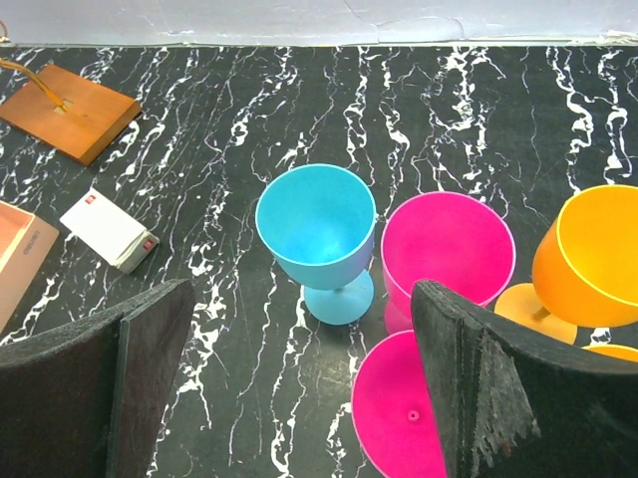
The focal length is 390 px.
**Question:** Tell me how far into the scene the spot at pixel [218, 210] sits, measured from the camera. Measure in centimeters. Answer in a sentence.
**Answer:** Measured from the camera, the spot at pixel [218, 210] is 48.6 centimeters away.

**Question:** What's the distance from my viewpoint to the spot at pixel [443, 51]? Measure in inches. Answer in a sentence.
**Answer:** The range from the camera to the spot at pixel [443, 51] is 21.9 inches.

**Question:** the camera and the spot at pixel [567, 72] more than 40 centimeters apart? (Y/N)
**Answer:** Y.

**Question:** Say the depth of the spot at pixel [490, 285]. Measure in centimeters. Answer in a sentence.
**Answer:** Looking through the camera, the spot at pixel [490, 285] is about 25.6 centimeters away.

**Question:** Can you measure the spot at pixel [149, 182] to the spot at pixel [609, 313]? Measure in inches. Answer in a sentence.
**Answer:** The 3D distance between the spot at pixel [149, 182] and the spot at pixel [609, 313] comes to 20.1 inches.

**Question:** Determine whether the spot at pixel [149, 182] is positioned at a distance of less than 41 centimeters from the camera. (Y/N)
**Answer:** N.

